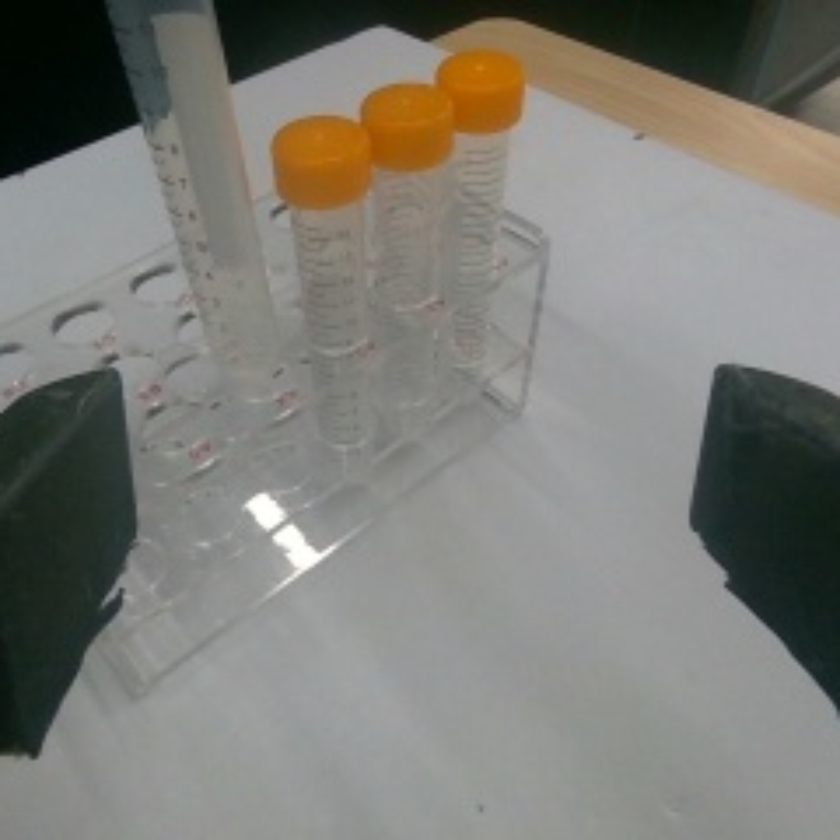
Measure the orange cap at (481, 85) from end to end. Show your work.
Actual size ~ 2.0 cm
Endpoints: (481, 50), (481, 131)
Size in the image = 131 - 50 = 81 px
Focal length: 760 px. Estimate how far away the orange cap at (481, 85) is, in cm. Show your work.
Distance = focal length * actual size / size in the image = 760 * 2.0 / 81 = 18.8 cm
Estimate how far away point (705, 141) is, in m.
0.410
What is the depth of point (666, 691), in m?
0.198
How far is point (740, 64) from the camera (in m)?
1.294
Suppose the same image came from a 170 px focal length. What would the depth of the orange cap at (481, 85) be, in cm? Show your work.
Distance = focal length * actual size / size in the image = 170 * 2.0 / 81 = 4.2 cm
